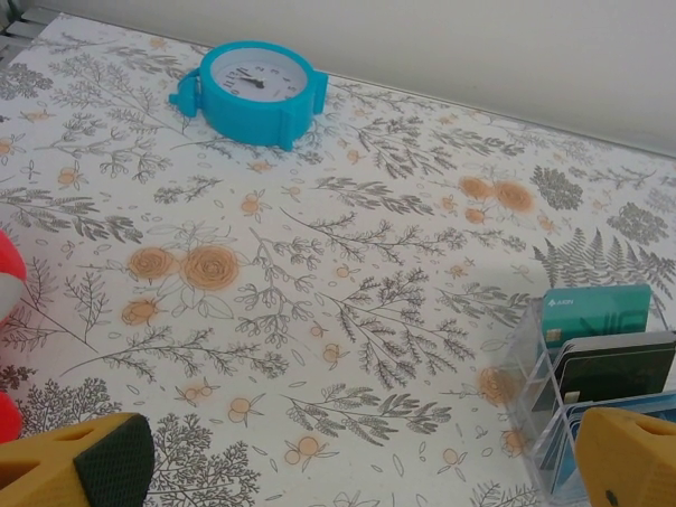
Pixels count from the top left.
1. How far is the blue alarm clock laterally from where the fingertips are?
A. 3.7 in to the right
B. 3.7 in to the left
B
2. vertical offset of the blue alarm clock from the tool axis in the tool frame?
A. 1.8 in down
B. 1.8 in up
B
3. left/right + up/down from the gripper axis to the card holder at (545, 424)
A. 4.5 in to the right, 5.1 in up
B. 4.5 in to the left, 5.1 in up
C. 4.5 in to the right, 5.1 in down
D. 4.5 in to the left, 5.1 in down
C
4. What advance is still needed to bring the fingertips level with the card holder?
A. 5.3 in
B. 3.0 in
A
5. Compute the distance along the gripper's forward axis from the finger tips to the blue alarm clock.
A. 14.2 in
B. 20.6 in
A
